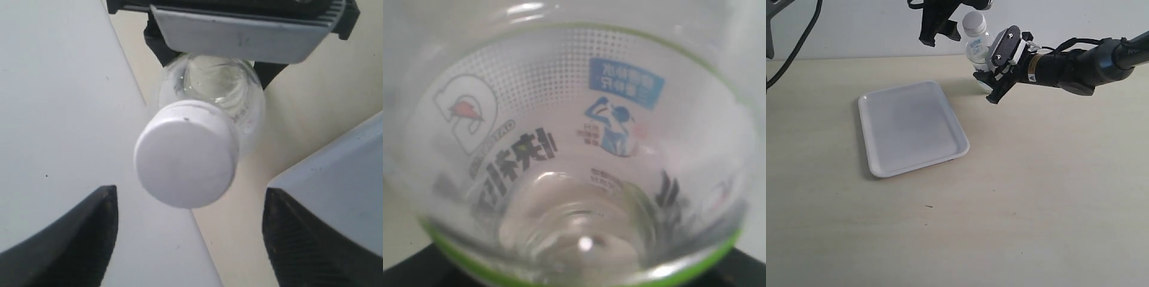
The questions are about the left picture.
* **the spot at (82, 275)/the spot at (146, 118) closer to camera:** The spot at (82, 275).
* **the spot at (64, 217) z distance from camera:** 0.090 m.
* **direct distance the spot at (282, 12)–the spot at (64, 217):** 0.097 m.
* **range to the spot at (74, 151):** 0.332 m.
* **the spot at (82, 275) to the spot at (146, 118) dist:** 0.345 m.
